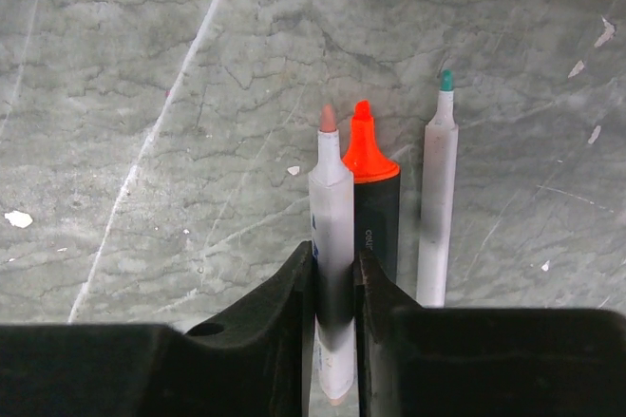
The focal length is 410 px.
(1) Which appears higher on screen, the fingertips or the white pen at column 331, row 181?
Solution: the white pen at column 331, row 181
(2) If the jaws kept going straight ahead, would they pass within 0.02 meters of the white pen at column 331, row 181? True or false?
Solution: false
